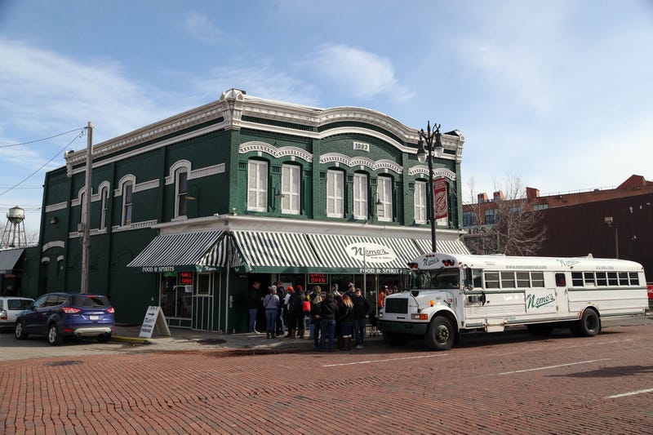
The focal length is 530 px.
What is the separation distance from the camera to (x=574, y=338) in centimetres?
1844

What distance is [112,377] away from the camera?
419 inches

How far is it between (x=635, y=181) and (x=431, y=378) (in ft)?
231

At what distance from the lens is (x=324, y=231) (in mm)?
22203

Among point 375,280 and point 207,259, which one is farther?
point 375,280

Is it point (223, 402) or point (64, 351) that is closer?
point (223, 402)

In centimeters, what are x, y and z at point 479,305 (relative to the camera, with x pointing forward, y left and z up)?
(1580, -460, -265)

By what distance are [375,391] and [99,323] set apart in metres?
10.9

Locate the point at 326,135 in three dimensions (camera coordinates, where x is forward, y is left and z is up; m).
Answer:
(22.77, 0.02, 3.57)

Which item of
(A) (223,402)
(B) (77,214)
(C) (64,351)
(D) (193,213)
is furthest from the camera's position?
(B) (77,214)

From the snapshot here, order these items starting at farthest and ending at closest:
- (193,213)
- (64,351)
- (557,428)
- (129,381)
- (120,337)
1. (193,213)
2. (120,337)
3. (64,351)
4. (129,381)
5. (557,428)

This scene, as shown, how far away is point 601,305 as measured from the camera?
19219 millimetres

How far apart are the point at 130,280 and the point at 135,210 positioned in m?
3.27

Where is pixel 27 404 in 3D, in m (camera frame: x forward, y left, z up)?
(8.23, 4.68, -2.93)

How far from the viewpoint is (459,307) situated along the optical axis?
50.9 ft

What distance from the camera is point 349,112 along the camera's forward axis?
23578 mm

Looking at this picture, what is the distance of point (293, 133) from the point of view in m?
21.9

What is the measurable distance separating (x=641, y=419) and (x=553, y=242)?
54261 mm

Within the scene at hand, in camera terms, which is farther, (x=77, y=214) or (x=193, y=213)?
(x=77, y=214)

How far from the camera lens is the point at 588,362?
12.1 meters

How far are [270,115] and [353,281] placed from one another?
7.74 meters

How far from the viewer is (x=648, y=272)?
48.5 metres

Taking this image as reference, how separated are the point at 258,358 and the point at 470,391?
6440 mm
